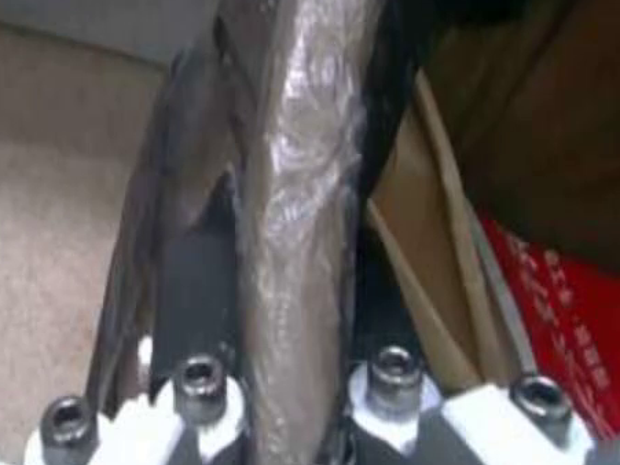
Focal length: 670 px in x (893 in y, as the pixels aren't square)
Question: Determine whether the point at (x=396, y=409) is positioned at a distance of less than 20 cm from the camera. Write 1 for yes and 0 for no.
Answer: 1

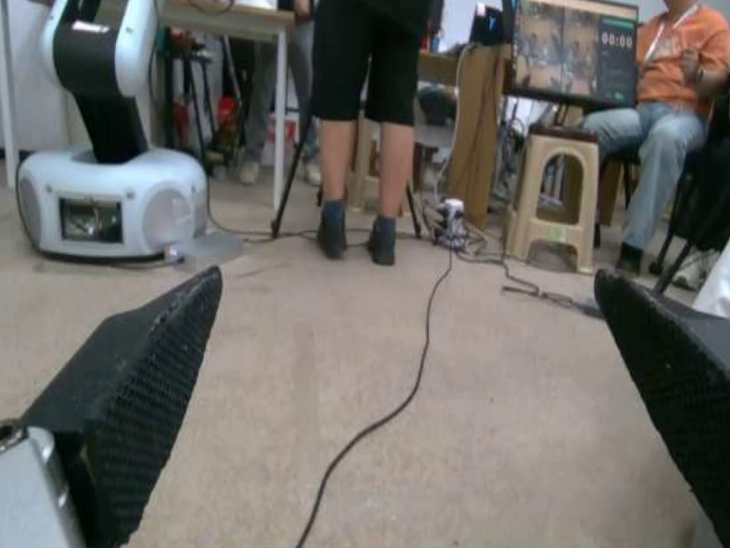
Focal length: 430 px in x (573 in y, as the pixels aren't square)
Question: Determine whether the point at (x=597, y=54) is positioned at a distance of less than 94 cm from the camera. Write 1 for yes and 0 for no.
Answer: 0

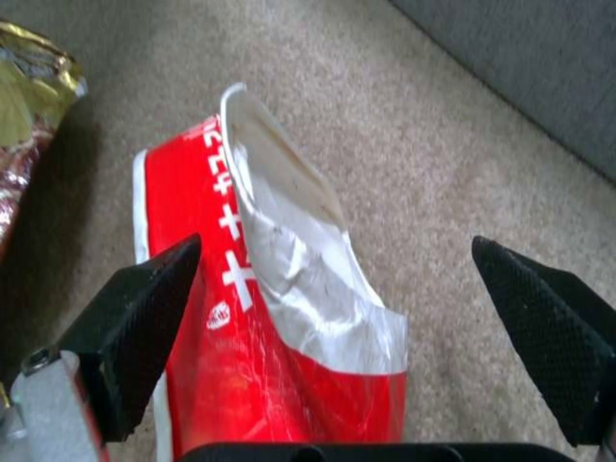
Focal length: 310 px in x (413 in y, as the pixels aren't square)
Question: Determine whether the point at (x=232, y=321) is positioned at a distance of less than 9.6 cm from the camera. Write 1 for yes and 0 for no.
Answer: 0

